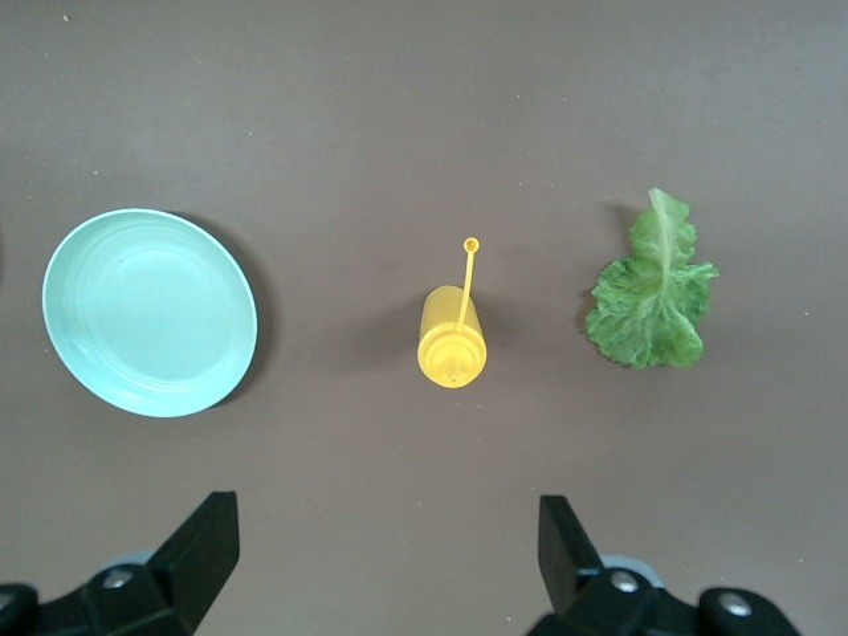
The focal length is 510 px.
Operator: If the leaf at pixel 652,297 and the yellow squeeze bottle at pixel 452,345 traded places, would the yellow squeeze bottle at pixel 452,345 then be on the left or right of the leaf at pixel 652,297 in the photo?
Robot: right
Operator: To separate the yellow squeeze bottle at pixel 452,345 from the leaf at pixel 652,297 by inserting the gripper between them, on which side of the yellow squeeze bottle at pixel 452,345 does it enter in the image, left or right?
Robot: right
Operator: Which way, left or right, is the wrong direction to pan the camera to centre the mint-green plate at pixel 149,304?
Robot: right
Operator: If something struck the mint-green plate at pixel 149,304 on its right as seen in the photo, would the mint-green plate at pixel 149,304 move toward the edge or the middle of the frame?
Robot: the edge
